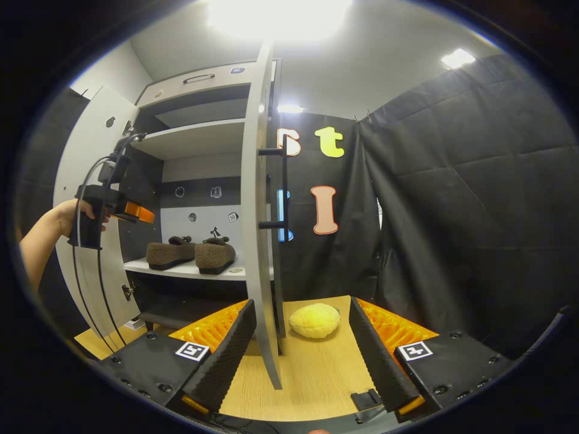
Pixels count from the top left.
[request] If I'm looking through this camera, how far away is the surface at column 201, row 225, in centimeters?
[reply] The camera is separated from the surface at column 201, row 225 by 71.8cm.
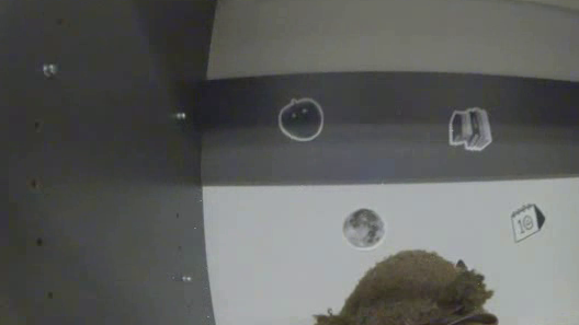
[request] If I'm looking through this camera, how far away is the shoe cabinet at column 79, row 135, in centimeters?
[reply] The camera is separated from the shoe cabinet at column 79, row 135 by 17.5cm.
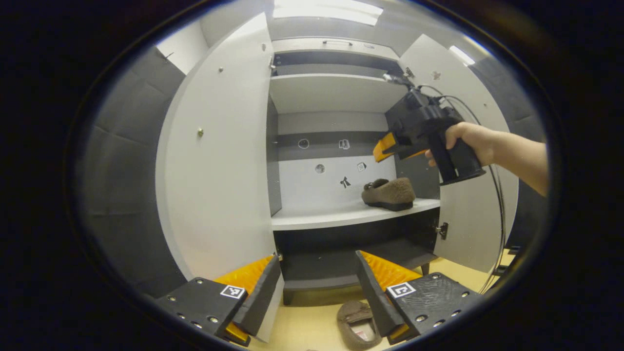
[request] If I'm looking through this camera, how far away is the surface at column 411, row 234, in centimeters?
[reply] The camera is separated from the surface at column 411, row 234 by 48.2cm.
